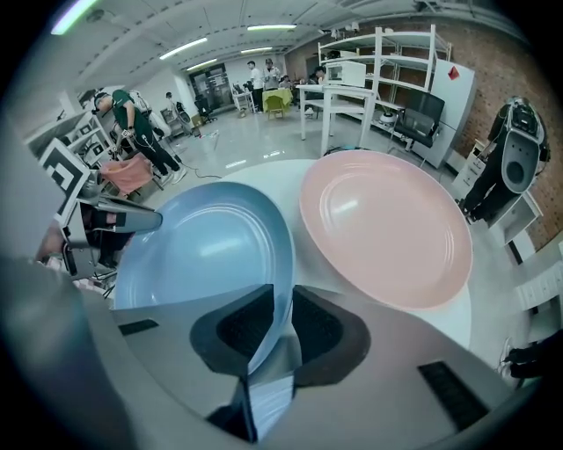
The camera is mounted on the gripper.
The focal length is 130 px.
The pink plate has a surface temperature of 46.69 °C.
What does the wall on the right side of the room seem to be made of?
It seems to be made of brick.
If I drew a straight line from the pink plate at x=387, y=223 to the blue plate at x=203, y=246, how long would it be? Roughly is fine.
around 24 cm
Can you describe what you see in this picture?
I see my gripper in front of a blue plate and a pink plate on a white surface, in a large room with people, shelves and chairs in the background.
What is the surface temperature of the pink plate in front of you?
The pink plate's surface temperature is 46.69 °C.
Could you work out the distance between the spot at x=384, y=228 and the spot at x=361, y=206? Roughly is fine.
around 4 cm
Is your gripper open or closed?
Mostly closed, with a small gap.
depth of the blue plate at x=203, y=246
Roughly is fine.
around 15 cm
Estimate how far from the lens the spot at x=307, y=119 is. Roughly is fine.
around 255 cm
